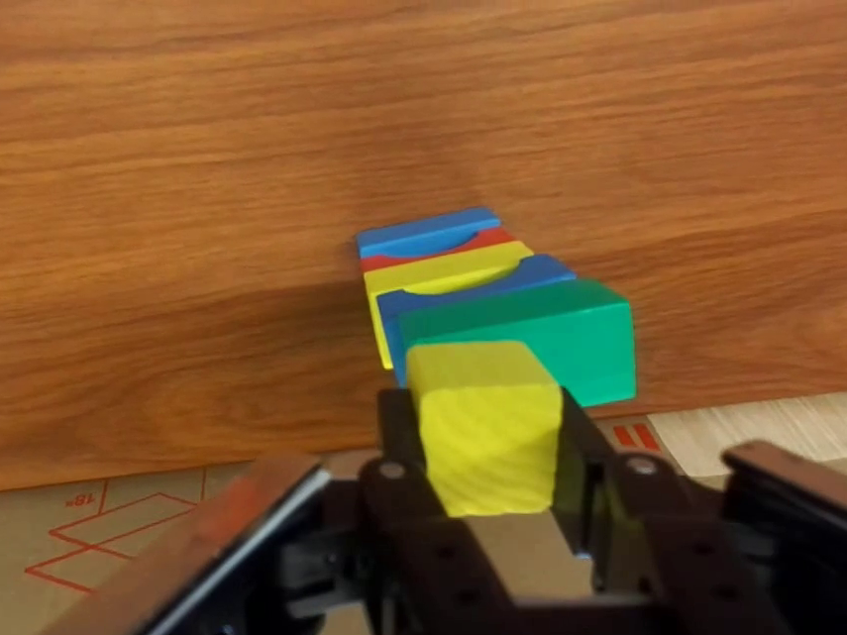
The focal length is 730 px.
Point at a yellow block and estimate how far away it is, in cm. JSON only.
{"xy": [480, 382], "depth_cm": 15.4}
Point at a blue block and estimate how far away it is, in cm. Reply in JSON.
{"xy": [419, 239], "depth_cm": 30.2}
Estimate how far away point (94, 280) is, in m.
0.33
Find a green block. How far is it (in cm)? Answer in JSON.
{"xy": [569, 315], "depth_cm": 19.3}
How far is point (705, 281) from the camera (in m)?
0.35
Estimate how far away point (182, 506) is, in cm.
36.7
